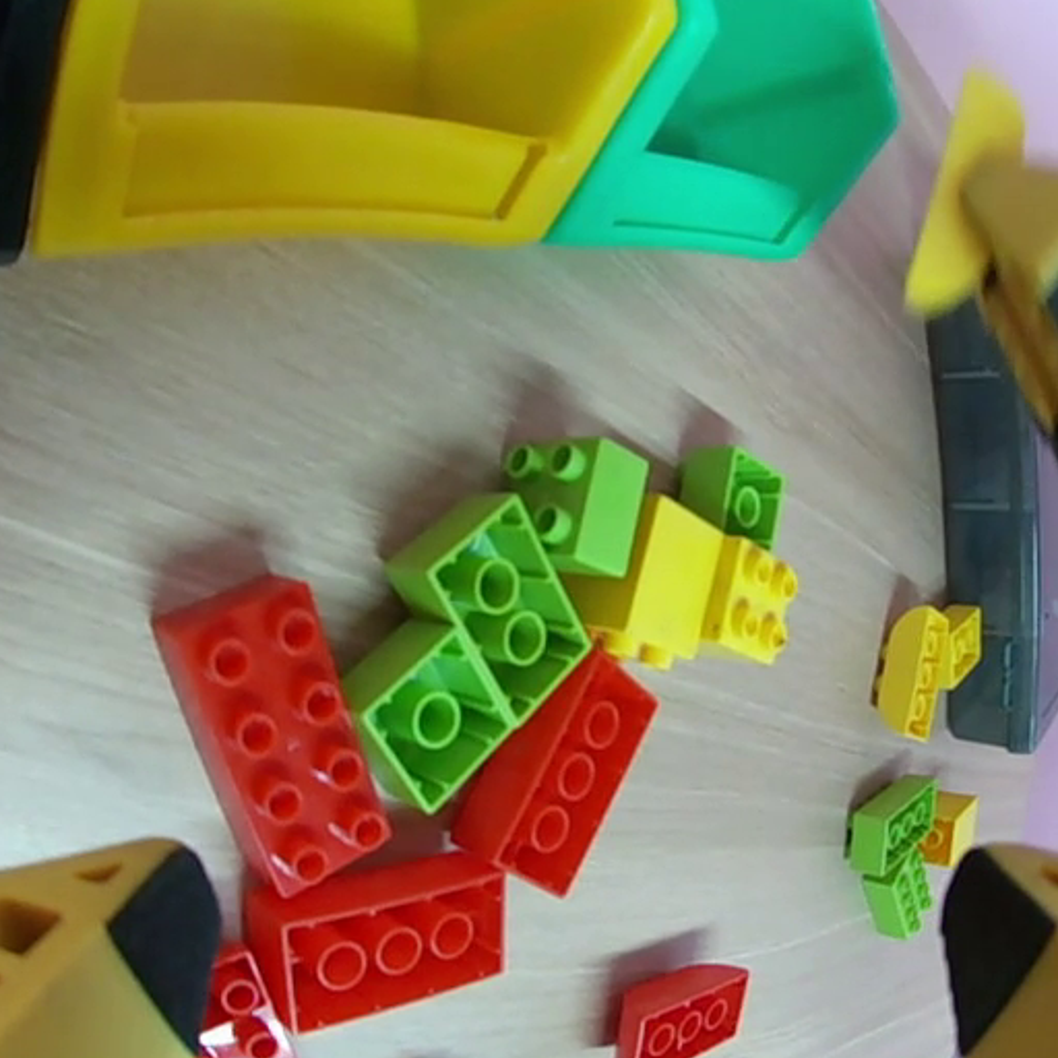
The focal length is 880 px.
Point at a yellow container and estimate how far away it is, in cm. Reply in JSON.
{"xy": [397, 36], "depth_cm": 20.4}
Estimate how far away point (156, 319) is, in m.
0.166
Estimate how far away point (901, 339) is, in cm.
42.3
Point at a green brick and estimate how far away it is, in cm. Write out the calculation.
Pixel: (579, 488)
Edge pixels: (567, 570), (580, 439)
Size in pixels = √((580 − 567)² + (570 − 439)²) = 132 px
Real size ≈ 3.3 cm
Distance = focal length × real size / size in pixels = 880 × 3.3 / 132 = 22.0 cm
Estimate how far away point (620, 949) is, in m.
0.266
